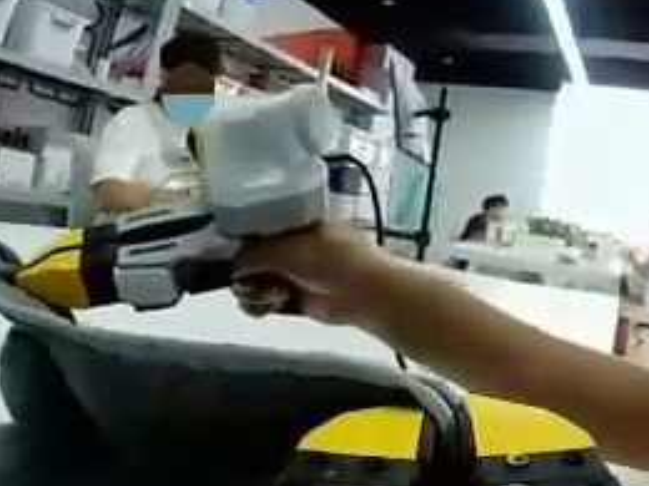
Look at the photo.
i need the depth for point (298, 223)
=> About 11.4 in.
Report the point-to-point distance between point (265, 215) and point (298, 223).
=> About 0.7 in.
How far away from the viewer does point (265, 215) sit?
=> About 11.2 in.
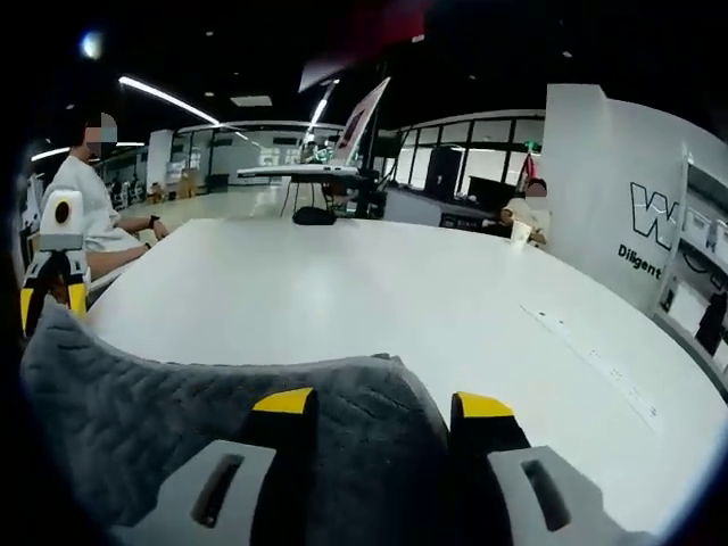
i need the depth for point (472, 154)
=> About 147.0 in.
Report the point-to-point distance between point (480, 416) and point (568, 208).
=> About 105.8 in.
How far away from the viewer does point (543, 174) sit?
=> About 77.0 in.
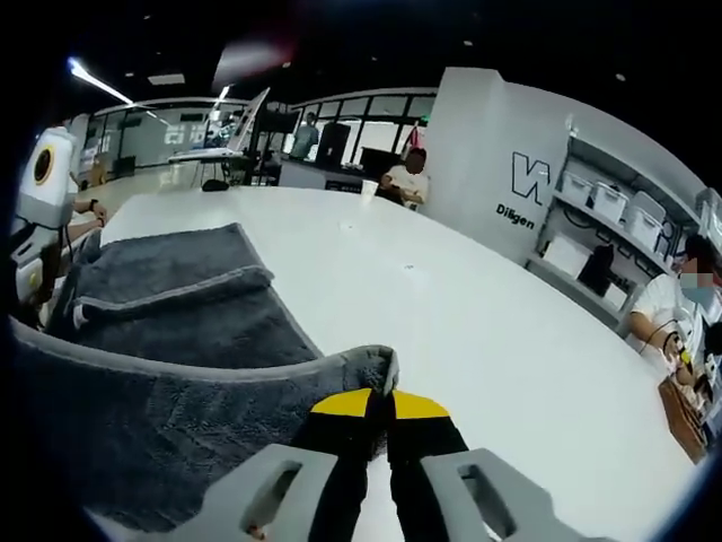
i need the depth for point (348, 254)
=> About 16.5 in.
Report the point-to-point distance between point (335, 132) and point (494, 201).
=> About 81.6 in.
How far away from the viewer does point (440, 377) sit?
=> About 8.5 in.
